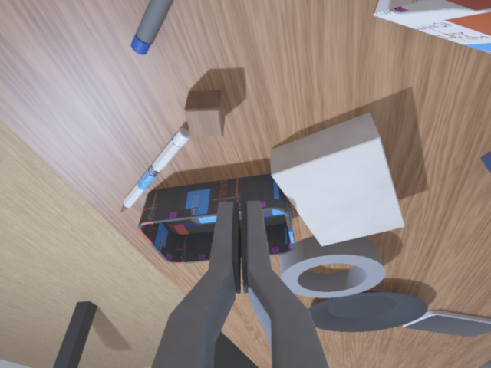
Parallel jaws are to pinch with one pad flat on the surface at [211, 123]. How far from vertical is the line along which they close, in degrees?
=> Around 0 deg
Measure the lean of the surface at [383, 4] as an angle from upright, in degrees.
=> Around 0 deg
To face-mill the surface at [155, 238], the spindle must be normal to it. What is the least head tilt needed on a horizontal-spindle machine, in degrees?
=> Around 0 deg
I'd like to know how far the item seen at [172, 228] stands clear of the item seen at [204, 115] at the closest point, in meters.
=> Around 0.062 m
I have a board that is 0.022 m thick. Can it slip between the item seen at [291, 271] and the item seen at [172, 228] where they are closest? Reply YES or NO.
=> YES
